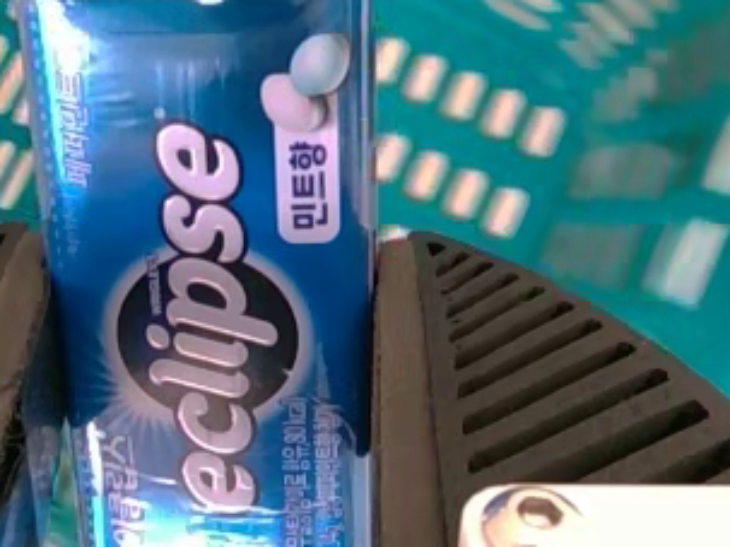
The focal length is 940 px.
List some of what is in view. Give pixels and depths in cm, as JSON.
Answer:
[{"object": "blue box", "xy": [210, 283], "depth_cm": 10.7}]

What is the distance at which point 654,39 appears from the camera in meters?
0.305

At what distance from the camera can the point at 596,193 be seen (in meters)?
0.334

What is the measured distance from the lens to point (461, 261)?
119 mm

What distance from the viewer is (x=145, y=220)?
4.11 inches

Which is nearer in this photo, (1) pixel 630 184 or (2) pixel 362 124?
(2) pixel 362 124

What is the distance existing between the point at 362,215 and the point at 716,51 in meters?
0.190

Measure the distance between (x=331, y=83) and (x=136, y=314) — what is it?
35mm

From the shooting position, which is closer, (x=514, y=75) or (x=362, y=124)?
(x=362, y=124)

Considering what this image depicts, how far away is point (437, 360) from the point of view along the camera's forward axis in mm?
98

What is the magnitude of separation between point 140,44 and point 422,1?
0.313m

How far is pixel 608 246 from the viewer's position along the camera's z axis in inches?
11.78

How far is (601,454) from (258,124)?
0.047 meters

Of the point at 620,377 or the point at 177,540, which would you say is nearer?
the point at 620,377

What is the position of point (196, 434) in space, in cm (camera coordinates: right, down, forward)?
(-2.1, 1.9, 11.5)

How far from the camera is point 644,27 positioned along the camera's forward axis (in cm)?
30.9

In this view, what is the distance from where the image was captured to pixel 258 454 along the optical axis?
0.116 m

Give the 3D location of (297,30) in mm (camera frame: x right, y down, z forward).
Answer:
(-7, -25, 96)
